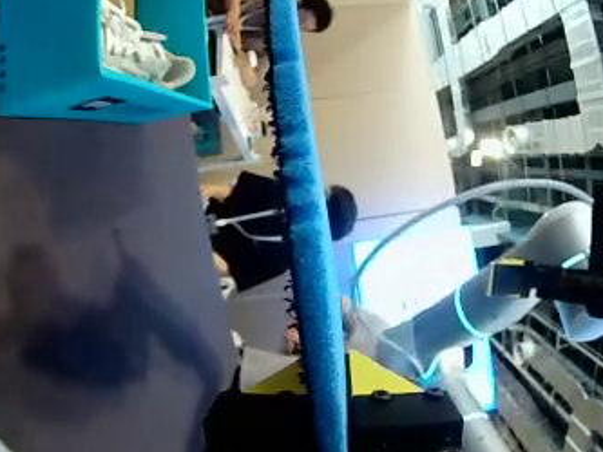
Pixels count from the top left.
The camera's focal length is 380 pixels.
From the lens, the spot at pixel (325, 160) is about 7.6 ft away.
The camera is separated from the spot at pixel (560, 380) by 16.9 ft.
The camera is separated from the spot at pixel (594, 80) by 10.9 ft.
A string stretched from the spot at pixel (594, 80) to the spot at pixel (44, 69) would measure 16.6 ft.
